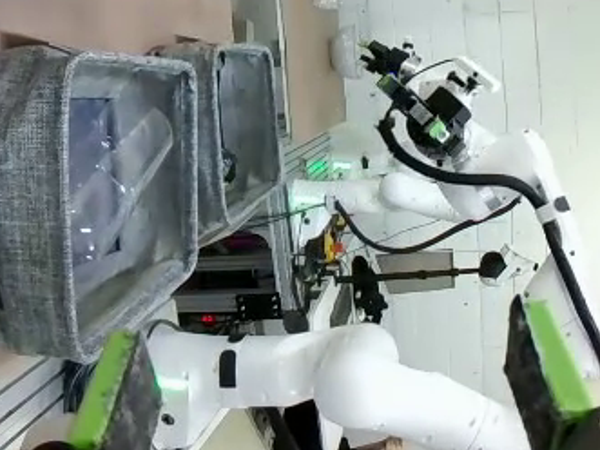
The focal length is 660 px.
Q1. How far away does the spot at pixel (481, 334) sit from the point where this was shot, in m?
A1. 3.825 m

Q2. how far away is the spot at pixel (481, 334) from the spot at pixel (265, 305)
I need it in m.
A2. 2.105 m

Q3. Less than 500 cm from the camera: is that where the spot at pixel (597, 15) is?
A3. yes

